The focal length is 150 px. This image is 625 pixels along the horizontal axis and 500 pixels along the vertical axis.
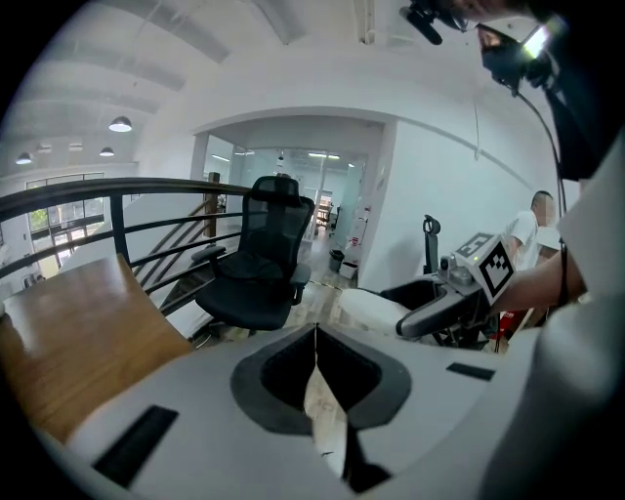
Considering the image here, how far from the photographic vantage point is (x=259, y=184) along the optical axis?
915 mm

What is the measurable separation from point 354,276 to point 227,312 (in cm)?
190.6

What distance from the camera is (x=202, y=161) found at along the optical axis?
2.625 m

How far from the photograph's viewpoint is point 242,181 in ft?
12.855

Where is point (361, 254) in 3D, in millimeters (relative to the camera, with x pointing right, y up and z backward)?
(753, -55, -2249)

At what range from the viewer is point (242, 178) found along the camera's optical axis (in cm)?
389.8

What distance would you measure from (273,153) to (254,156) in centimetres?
64.6

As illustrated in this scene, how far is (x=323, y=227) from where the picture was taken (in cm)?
458.0

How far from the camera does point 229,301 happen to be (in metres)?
0.678

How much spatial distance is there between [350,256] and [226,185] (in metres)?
1.952

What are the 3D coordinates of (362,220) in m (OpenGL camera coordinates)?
(0.929, 0.584, -2.689)

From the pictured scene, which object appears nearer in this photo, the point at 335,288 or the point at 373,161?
the point at 335,288

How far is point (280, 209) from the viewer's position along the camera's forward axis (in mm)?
969

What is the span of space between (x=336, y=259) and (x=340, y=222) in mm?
1838

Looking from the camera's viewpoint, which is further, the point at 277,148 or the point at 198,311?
the point at 277,148

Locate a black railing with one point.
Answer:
(99,194)

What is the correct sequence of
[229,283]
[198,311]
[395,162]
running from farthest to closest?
[395,162] → [198,311] → [229,283]

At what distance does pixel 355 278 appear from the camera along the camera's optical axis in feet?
7.195
